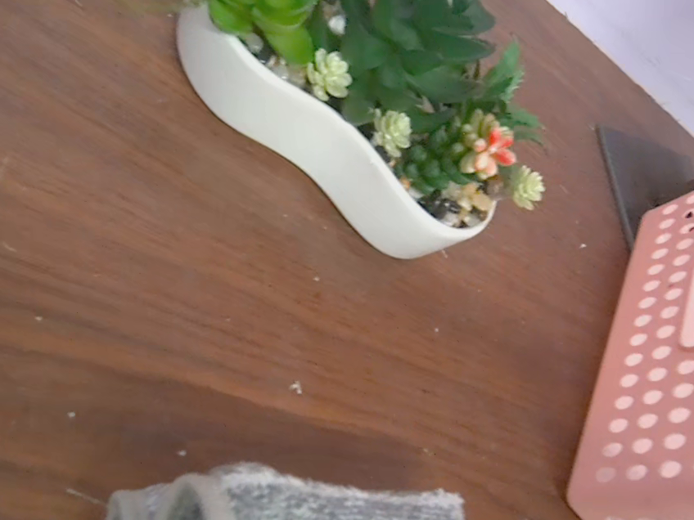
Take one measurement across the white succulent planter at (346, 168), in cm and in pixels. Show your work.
Physical size: about 14.1 cm
Opposite edges: (177, 42), (450, 245)
Size in pixels = sqrt((450 - 177)^2 + (245 - 42)^2) = 340 px
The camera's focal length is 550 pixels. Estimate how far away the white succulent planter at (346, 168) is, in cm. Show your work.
Depth = focal length * physical size / size in pixels = 550 * 14.1 / 340 = 22.8 cm
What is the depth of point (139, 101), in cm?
22.5
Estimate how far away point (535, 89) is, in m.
0.40
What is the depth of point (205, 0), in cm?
20.7
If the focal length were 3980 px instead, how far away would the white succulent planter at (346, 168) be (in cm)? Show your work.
Depth = focal length * physical size / size in pixels = 3980 * 14.1 / 340 = 165.1 cm
